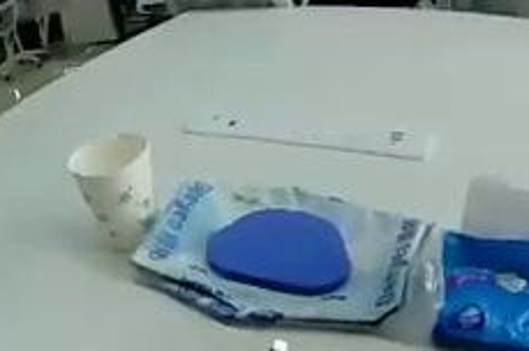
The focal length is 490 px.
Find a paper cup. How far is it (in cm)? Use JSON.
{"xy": [114, 178], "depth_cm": 36.8}
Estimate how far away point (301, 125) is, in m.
0.580
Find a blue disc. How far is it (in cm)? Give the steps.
Location: (273, 248)
Edges: (211, 238), (350, 261)
Size in pixels = √((350 - 211)² + (261 - 238)²) = 141 px
Real size ≈ 11.2 cm
Distance = focal length · real size / size in pixels = 490 · 11.2 / 141 = 38.9 cm
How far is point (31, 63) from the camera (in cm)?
405.9
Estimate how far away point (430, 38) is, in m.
0.833
